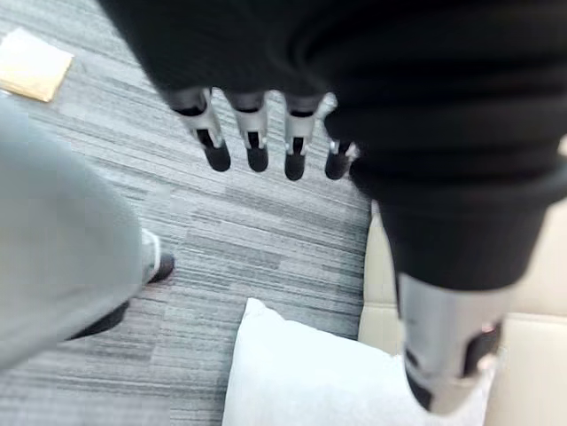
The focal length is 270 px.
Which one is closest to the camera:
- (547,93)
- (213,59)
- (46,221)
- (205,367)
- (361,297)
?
(547,93)

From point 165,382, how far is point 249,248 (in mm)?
300

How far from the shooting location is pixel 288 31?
5.3 centimetres

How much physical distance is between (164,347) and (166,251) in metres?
0.182

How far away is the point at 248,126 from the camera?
152 mm

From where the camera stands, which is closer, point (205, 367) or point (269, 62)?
point (269, 62)

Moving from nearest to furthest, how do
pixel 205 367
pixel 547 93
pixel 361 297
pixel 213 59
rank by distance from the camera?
pixel 547 93 → pixel 213 59 → pixel 205 367 → pixel 361 297

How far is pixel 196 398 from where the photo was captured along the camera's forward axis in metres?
0.510

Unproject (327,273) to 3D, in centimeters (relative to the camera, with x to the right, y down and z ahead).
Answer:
(9.5, 13.5, 68.9)

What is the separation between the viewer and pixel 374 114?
0.162 feet

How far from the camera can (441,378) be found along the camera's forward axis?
2.79 inches

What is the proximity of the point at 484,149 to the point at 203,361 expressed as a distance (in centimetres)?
59.8

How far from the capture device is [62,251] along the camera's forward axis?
15.0cm

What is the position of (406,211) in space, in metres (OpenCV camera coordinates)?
(0.022, -0.002, 0.052)

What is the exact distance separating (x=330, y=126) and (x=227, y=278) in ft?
1.824

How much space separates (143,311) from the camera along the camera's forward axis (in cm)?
50.9

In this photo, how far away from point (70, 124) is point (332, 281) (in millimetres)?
663

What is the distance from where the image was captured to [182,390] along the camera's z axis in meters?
0.508

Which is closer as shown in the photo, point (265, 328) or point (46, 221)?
point (46, 221)

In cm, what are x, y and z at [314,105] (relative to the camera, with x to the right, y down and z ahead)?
(1.1, -5.4, 12.4)

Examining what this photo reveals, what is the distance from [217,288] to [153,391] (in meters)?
0.211

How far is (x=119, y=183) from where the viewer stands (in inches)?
21.04

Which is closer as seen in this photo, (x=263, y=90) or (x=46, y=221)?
(x=263, y=90)
